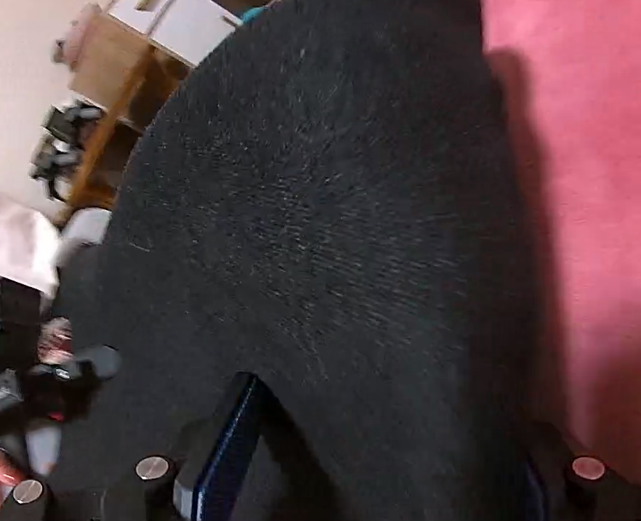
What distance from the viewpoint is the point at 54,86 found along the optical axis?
1.519 meters

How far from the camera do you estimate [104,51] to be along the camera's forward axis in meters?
1.291

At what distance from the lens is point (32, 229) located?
108.5 cm

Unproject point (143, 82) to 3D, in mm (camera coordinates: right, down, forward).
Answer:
(-586, -570, 1298)

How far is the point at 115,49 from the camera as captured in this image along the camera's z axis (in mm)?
1272

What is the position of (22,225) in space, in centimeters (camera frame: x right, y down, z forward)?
(-86.6, -9.8, 108.8)

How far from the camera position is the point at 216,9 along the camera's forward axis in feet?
4.633

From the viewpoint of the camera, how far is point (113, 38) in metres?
1.257

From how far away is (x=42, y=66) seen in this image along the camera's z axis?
1.484m

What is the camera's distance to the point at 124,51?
4.150ft

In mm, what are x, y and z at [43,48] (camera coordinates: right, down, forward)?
(-1202, -881, 1479)

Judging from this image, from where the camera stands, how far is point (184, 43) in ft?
4.364
